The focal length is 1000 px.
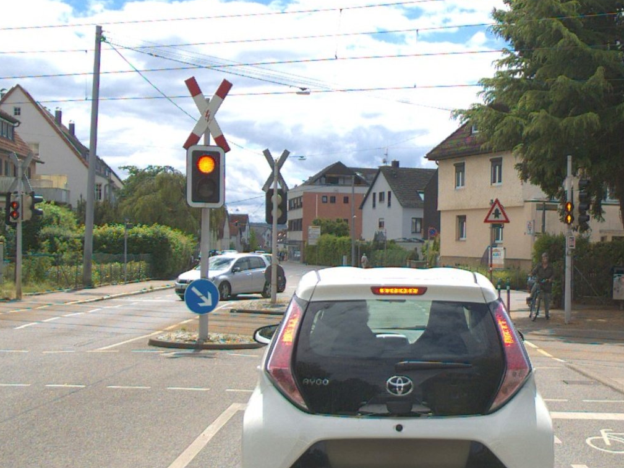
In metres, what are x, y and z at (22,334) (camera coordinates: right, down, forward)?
(-5.53, 1.85, 19.70)

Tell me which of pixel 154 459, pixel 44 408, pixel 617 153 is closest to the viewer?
pixel 154 459

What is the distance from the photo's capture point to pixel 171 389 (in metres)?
11.8

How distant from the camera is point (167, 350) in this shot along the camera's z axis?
1669 centimetres

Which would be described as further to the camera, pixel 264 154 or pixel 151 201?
pixel 151 201

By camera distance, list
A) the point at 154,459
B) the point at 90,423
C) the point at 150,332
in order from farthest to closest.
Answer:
the point at 150,332 > the point at 90,423 > the point at 154,459

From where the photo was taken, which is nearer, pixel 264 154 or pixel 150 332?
pixel 150 332

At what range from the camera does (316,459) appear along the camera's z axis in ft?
16.1

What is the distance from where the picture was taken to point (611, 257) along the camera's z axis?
27.6 metres

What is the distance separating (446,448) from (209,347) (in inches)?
474

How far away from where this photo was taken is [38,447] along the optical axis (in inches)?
321

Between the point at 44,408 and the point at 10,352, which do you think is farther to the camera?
the point at 10,352

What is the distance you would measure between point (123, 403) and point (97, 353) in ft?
17.6

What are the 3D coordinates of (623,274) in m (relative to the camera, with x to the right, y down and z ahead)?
(8.60, 1.06, 27.01)

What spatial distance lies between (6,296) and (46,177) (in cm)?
4152

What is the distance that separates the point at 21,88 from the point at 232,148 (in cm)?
6821

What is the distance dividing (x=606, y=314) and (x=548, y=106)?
5.57 meters

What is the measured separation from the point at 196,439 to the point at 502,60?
2085 cm

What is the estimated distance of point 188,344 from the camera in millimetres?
16739

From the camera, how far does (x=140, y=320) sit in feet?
79.2

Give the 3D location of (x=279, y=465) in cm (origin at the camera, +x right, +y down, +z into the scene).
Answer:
(-16, 108, 490)

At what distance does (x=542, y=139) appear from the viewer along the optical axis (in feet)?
84.1

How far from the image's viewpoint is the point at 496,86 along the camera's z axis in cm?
2733
